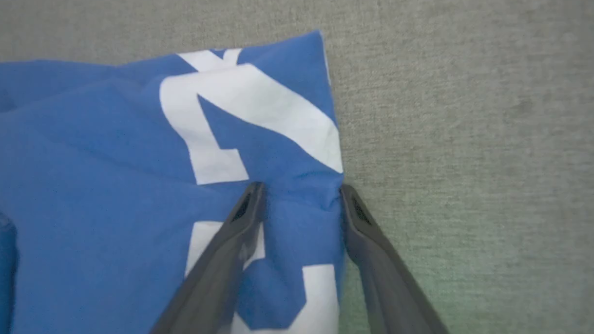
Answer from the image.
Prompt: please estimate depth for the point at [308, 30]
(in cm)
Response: roughly 10.2 cm

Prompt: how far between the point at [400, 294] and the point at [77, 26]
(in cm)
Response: roughly 21.9 cm

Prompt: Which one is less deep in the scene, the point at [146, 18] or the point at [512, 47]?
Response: the point at [512, 47]

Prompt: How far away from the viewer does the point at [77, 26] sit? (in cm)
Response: roughly 14.1 cm

